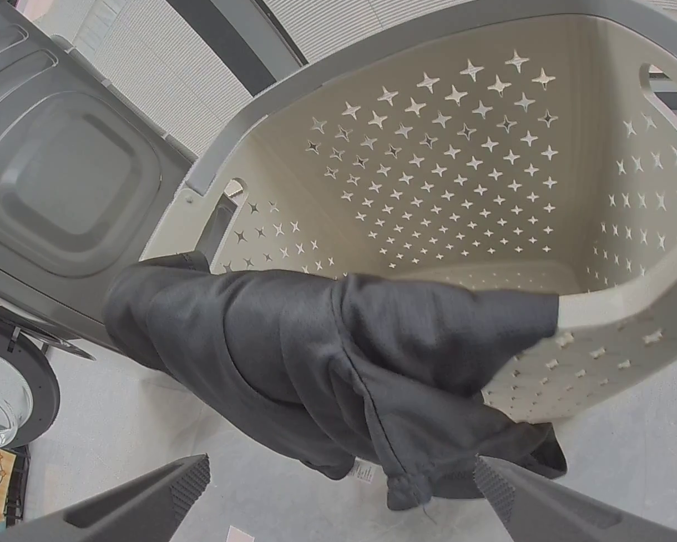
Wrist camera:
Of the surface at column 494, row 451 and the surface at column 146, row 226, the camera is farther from the surface at column 146, row 226.
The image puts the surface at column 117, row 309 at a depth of 145 mm.
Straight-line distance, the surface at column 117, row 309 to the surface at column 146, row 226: 360 mm.
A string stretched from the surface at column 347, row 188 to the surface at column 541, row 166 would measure 230 mm.
